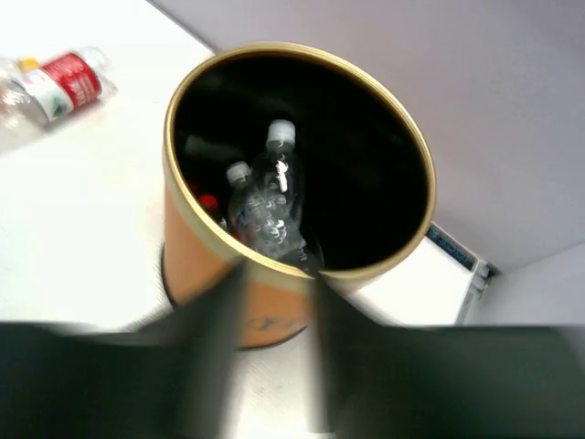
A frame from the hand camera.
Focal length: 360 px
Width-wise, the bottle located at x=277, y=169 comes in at 6 cm.
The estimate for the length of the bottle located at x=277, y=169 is 10 cm.
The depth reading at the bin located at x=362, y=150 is 36 cm.
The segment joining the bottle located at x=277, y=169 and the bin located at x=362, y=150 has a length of 9 cm.
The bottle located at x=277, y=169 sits 39 cm from the camera.
